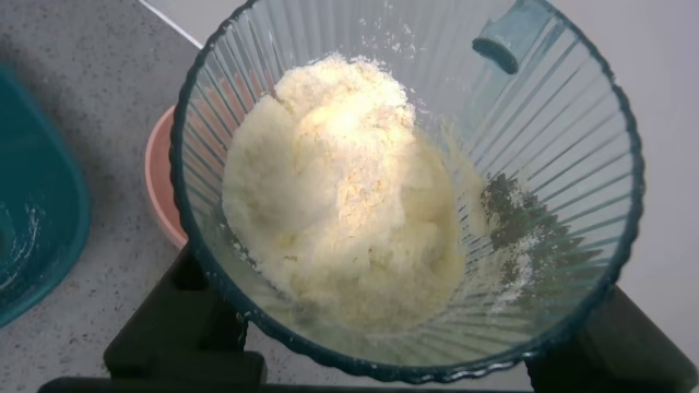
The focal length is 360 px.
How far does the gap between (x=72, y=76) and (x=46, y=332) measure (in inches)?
7.73

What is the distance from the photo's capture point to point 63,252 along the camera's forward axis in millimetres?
184

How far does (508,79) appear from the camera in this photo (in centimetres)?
10.3

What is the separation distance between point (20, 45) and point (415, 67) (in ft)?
1.06

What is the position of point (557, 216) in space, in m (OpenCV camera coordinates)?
(0.055, 0.004, 0.092)

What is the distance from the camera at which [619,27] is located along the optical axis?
0.24 meters

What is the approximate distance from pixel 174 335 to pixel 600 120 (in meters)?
0.11

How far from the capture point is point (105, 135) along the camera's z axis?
0.937ft

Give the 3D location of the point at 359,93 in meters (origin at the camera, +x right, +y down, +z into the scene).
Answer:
(0.004, -0.034, 0.114)

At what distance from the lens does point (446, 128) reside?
117 millimetres

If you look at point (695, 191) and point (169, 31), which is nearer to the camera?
point (695, 191)

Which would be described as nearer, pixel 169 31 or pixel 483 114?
pixel 483 114

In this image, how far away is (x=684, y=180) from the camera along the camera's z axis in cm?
28.4

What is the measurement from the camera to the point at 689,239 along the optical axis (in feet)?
1.01

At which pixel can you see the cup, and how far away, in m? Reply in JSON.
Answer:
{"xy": [546, 142], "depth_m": 0.097}

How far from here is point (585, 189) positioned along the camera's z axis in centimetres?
8.8
